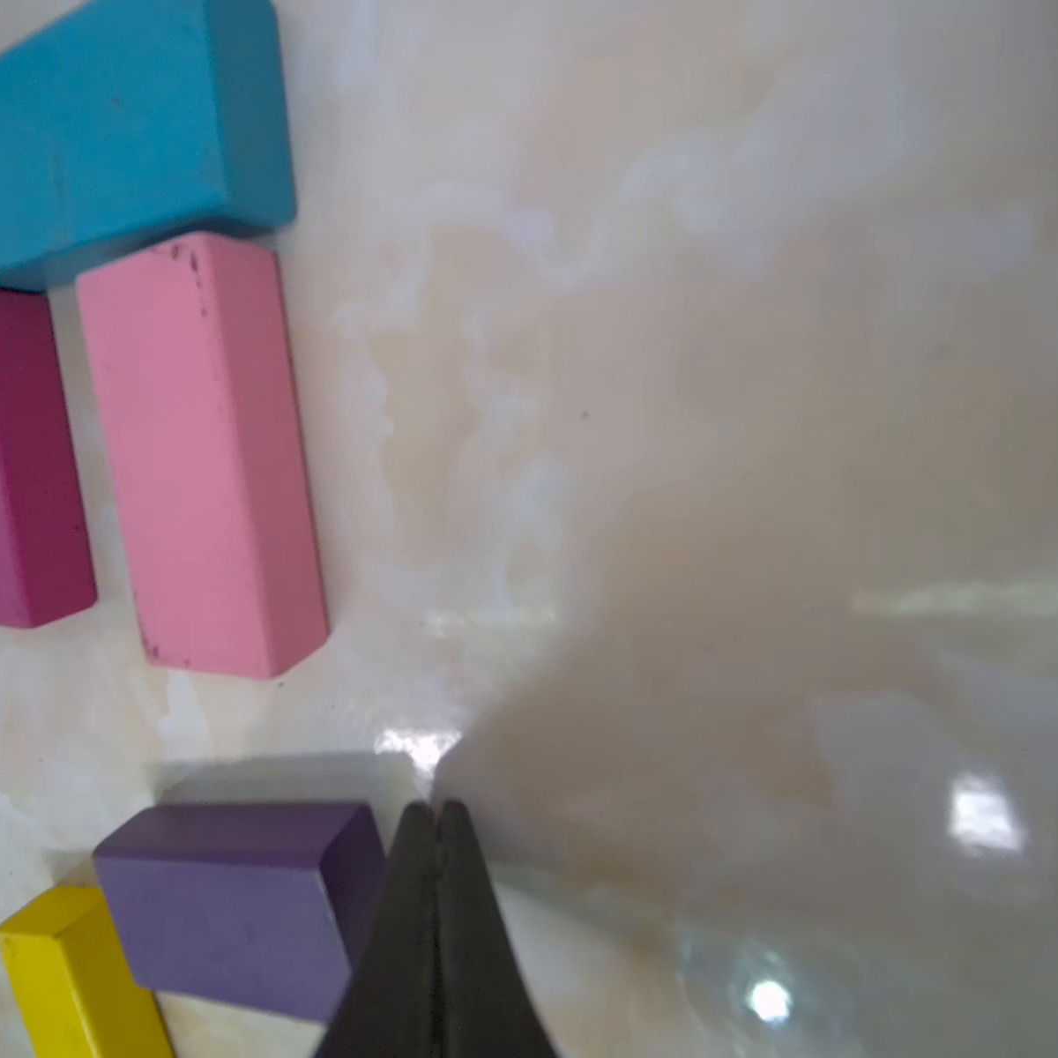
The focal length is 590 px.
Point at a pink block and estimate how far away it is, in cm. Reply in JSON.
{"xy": [184, 324], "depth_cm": 8.2}
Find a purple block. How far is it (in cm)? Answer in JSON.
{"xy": [243, 890], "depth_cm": 9.5}
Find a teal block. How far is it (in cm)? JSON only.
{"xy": [108, 141], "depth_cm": 8.5}
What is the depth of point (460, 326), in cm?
8.2
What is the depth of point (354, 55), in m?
0.08
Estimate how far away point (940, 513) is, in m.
0.06
